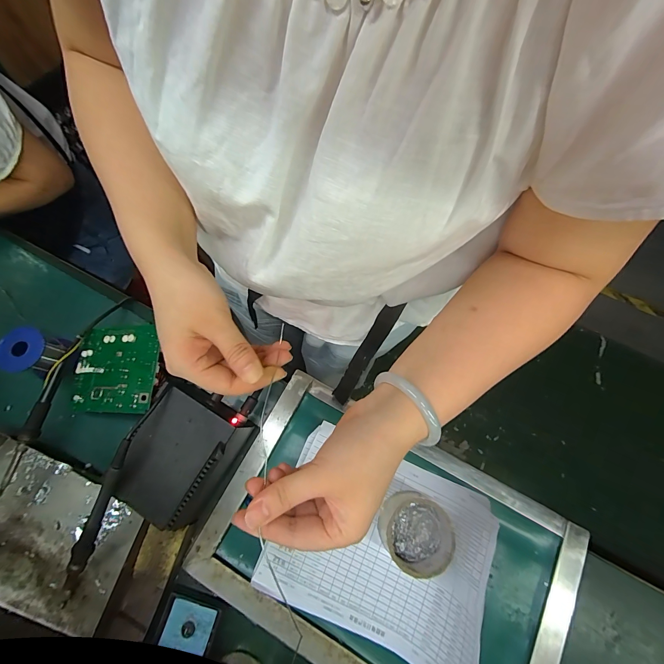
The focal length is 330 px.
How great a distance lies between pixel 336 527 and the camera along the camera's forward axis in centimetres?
22.0

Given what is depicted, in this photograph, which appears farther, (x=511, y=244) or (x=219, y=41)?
(x=511, y=244)

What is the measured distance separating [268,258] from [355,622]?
45.1 cm

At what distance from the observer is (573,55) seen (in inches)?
5.16

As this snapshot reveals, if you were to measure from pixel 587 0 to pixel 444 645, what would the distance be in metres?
0.56

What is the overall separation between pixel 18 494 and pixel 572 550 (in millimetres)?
746

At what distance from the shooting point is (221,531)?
44.3 centimetres

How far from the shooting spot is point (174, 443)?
15.52 inches

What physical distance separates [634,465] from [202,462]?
4.888ft

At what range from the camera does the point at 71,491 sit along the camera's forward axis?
453 mm

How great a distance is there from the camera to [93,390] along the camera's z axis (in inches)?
18.16

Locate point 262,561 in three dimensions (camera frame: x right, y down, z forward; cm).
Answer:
(-8.4, 28.1, 40.0)

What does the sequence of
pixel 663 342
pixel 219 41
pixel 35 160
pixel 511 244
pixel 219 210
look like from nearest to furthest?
pixel 219 41
pixel 219 210
pixel 511 244
pixel 35 160
pixel 663 342

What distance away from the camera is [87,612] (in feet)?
1.33

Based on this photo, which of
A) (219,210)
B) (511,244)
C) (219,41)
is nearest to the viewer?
(219,41)

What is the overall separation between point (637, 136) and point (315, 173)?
0.15m

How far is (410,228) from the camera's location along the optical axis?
0.20 metres

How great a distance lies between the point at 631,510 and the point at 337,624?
1229mm

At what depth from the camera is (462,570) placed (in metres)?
0.40

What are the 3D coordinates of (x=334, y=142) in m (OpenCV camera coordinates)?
(0.001, -0.106, 0.183)

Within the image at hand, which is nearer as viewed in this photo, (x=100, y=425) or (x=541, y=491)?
(x=100, y=425)

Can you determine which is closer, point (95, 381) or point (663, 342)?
point (95, 381)

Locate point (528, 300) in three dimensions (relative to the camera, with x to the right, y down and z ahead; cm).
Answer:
(15.5, -2.5, 25.9)
